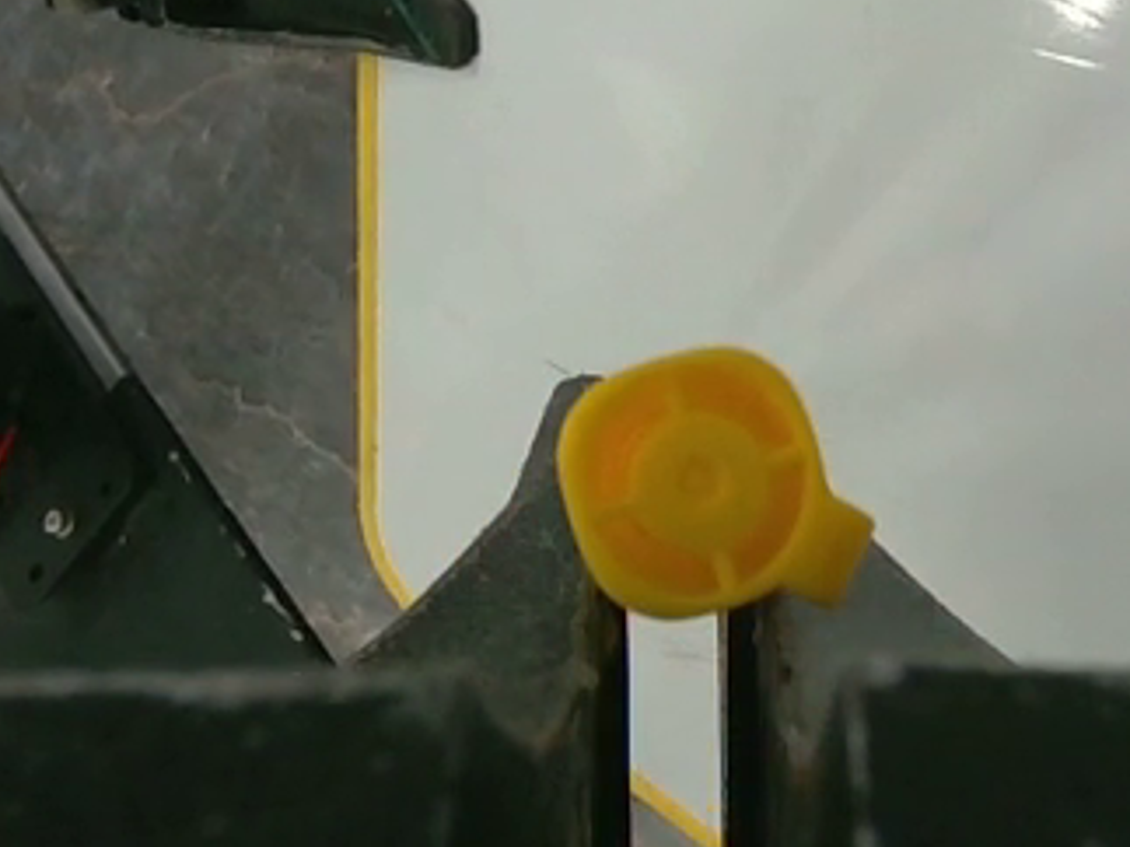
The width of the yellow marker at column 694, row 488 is 1.7 cm.
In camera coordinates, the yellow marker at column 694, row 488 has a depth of 8.9 cm.
